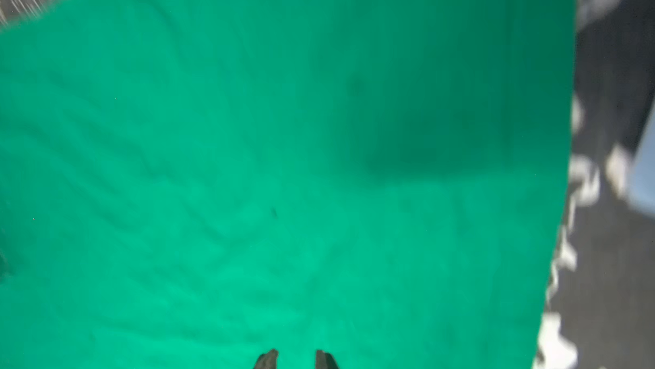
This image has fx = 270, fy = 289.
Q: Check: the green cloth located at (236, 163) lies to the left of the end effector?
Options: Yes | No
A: Yes
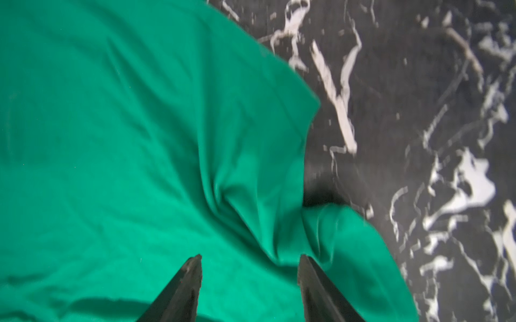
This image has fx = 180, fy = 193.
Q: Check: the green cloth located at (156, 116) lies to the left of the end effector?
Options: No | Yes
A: Yes
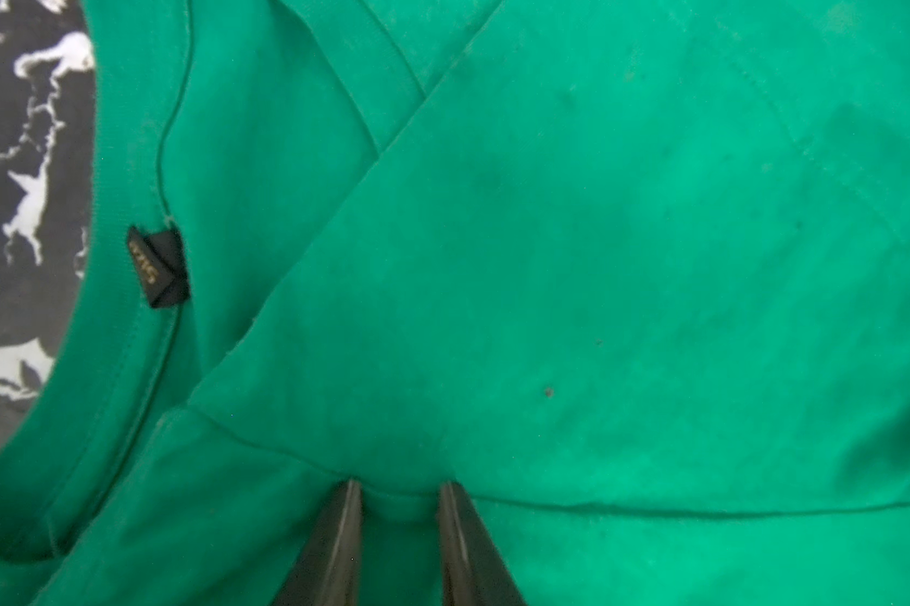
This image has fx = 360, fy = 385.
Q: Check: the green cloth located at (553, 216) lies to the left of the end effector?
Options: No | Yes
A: No
